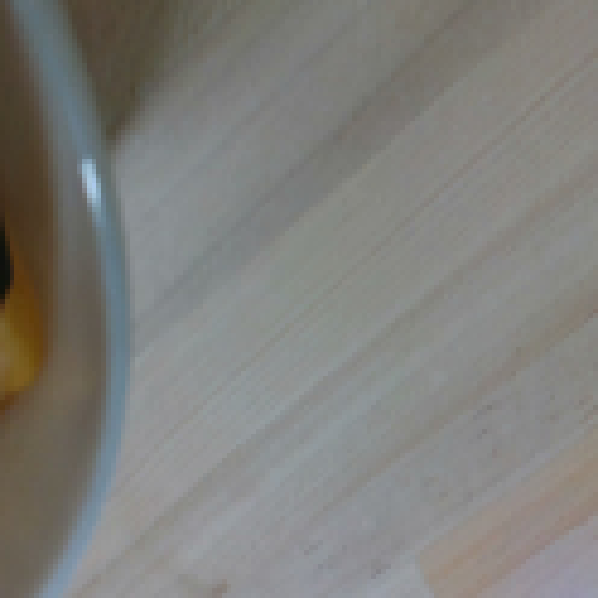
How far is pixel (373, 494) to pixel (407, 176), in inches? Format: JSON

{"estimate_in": 3.1}

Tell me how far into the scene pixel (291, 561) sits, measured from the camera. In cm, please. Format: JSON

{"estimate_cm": 18.6}

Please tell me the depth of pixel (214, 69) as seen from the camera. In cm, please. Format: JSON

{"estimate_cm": 11.6}

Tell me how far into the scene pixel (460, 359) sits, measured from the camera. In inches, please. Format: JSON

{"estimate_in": 6.3}

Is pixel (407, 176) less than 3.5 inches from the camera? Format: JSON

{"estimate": false}

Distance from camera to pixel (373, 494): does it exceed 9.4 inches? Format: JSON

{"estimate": false}

